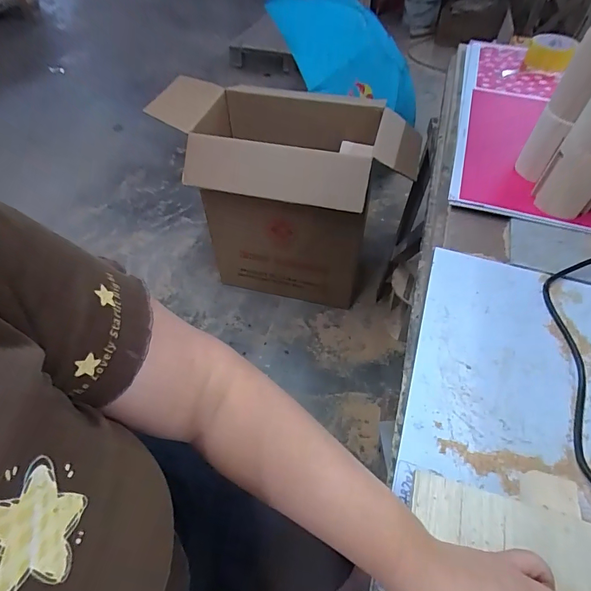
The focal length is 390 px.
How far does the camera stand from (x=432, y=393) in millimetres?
409

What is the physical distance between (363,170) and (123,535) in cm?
85.7

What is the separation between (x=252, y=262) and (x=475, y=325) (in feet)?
2.978

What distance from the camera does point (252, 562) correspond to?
0.419m

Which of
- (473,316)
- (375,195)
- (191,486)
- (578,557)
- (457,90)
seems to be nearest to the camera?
(578,557)

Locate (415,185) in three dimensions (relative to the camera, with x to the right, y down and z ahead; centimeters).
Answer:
(31.6, -28.9, 101.8)

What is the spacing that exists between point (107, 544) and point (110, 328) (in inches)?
4.09

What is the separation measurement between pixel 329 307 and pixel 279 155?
0.596 metres

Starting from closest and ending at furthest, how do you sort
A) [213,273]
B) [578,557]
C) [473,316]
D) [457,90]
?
[578,557] < [473,316] < [457,90] < [213,273]

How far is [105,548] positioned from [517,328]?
0.463 metres

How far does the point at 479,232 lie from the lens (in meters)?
0.587

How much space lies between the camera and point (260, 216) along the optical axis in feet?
3.432

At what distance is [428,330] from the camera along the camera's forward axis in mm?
466

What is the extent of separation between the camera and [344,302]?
136.3cm

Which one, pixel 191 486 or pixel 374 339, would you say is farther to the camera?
pixel 374 339

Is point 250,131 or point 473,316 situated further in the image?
point 250,131

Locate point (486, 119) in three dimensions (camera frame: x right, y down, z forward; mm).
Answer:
(454, -419, 920)

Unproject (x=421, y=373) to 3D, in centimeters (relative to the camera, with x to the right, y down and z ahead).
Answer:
(13.9, 8.6, 42.7)

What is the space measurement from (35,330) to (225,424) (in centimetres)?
13.6

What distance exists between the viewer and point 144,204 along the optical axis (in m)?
1.730

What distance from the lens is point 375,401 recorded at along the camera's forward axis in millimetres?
1144

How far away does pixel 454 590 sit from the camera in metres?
0.241
